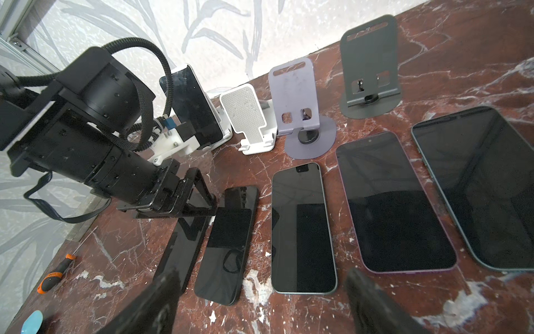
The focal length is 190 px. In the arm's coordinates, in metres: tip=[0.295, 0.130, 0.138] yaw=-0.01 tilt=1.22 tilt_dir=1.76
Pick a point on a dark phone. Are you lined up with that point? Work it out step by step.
Dark phone: at (219, 279)
Spot straight below the gripper: (322, 305)
Offset right in the picture ≈ -0.123 m
Offset up in the picture ≈ 0.034 m
Picture right, in the arm's axes = (cos(yaw), sin(yaw)) = (cos(-0.01), sin(-0.01)) = (1.000, -0.010)
Picture up, in the arm's axes = (-sin(yaw), cos(yaw)) = (0.010, 1.000)
Move = offset right × picture right + offset up × picture up = -0.123 × (1.000, -0.010) + 0.034 × (0.010, 1.000) = (-0.123, 0.035) m
New position = tip + move = (0.295, 0.130) + (-0.123, 0.035) = (0.172, 0.165) m
Length of the move = √((-0.123)² + 0.035²) = 0.128 m
Lined up (within 0.02 m)? 0.128 ≥ 0.02, so no
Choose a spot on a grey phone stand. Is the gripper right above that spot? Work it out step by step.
Grey phone stand: at (371, 96)
Spot straight below the gripper: (322, 305)
Offset right in the picture ≈ 0.124 m
Offset up in the picture ≈ 0.218 m
Picture right, in the arm's axes = (cos(yaw), sin(yaw)) = (cos(-0.01), sin(-0.01)) = (1.000, -0.010)
Picture up, in the arm's axes = (-sin(yaw), cos(yaw)) = (0.010, 1.000)
Move = offset right × picture right + offset up × picture up = 0.124 × (1.000, -0.010) + 0.218 × (0.010, 1.000) = (0.126, 0.217) m
New position = tip + move = (0.295, 0.130) + (0.126, 0.217) = (0.421, 0.347) m
Length of the move = √(0.126² + 0.217²) = 0.251 m
Lined up (within 0.02 m)? 0.251 ≥ 0.02, so no
